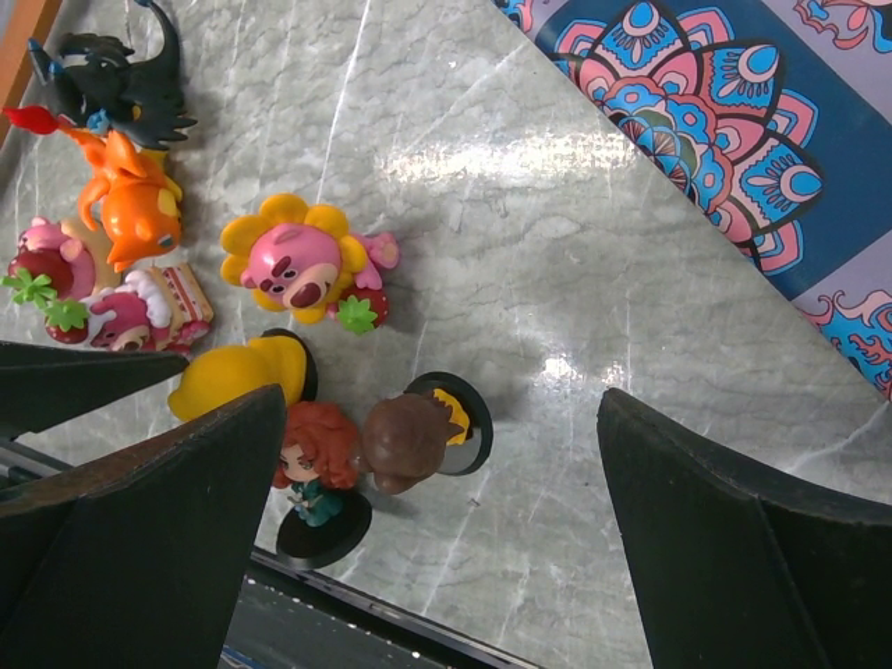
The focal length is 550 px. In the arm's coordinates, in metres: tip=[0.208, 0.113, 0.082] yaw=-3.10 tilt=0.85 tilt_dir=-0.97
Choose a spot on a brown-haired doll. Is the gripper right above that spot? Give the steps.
Brown-haired doll: pixel (411, 443)
Spot straight below the gripper: (545, 349)
Offset right in the image ≈ -0.024 m
Offset up in the image ≈ -0.025 m
Image right, in the arm's axes = (cos(yaw), sin(yaw)) = (cos(-3.10), sin(-3.10)) = (-0.999, -0.042)
Image up, in the arm's axes = (-sin(yaw), cos(yaw)) = (0.042, -0.999)
Move = offset right × image right + offset up × image up = -0.024 × (-0.999, -0.042) + (-0.025) × (0.042, -0.999) = (0.023, 0.026) m
Target = tip + move = (0.208, 0.113) + (0.023, 0.026) = (0.231, 0.139) m
Length of the move = √(0.023² + 0.026²) = 0.035 m
Lined up (within 0.02 m)? 0.035 ≥ 0.02, so no
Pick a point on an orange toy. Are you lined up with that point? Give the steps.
Orange toy: pixel (133, 202)
Spot straight below the gripper: (545, 349)
Offset right in the image ≈ -0.211 m
Offset up in the image ≈ 0.060 m
Image right, in the arm's axes = (cos(yaw), sin(yaw)) = (cos(-3.10), sin(-3.10)) = (-0.999, -0.042)
Image up, in the arm's axes = (-sin(yaw), cos(yaw)) = (0.042, -0.999)
Move = offset right × image right + offset up × image up = -0.211 × (-0.999, -0.042) + 0.060 × (0.042, -0.999) = (0.213, -0.051) m
Target = tip + move = (0.208, 0.113) + (0.213, -0.051) = (0.421, 0.062) m
Length of the move = √(0.213² + (-0.051)²) = 0.219 m
Lined up (within 0.02 m)? 0.219 ≥ 0.02, so no
